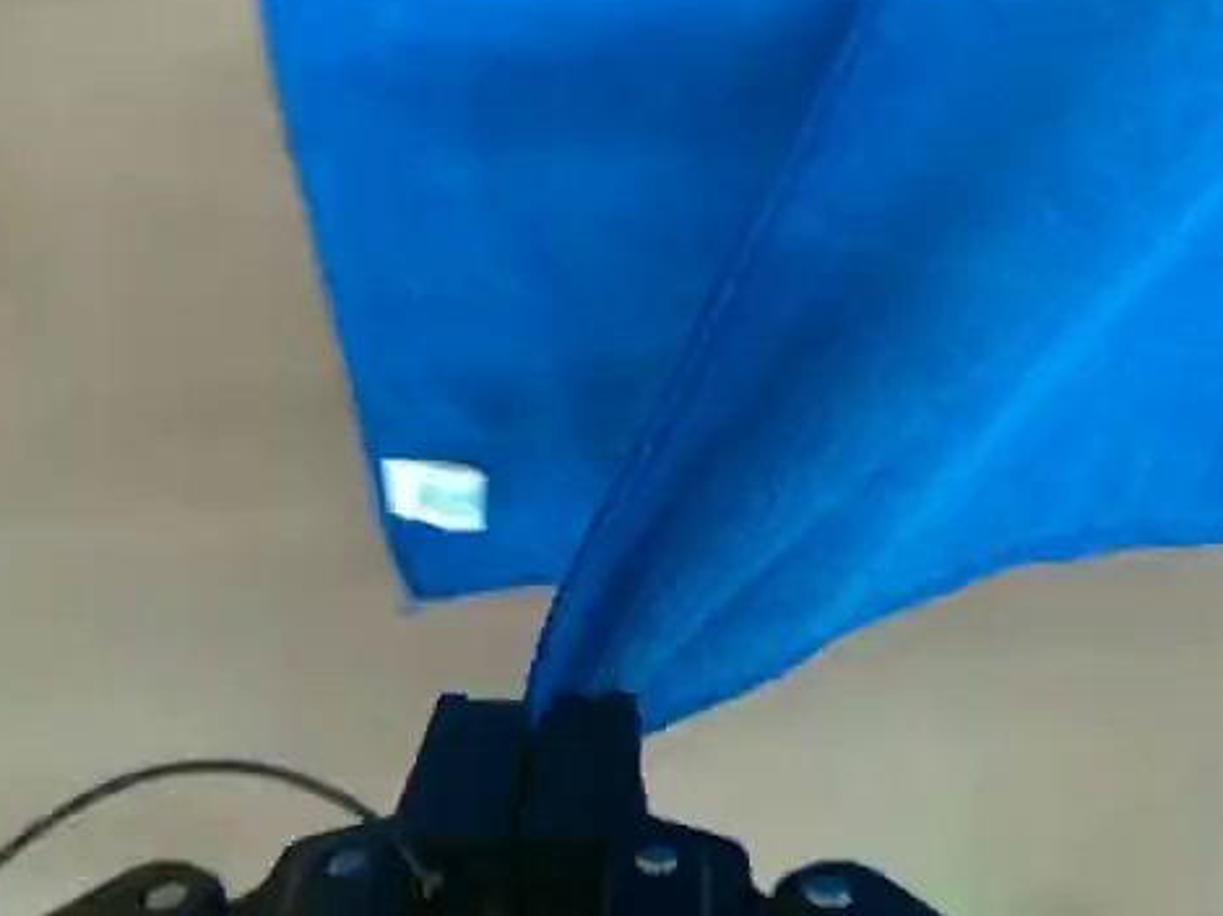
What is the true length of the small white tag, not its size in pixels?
roughly 3.5cm

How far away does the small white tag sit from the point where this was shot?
roughly 34.8cm

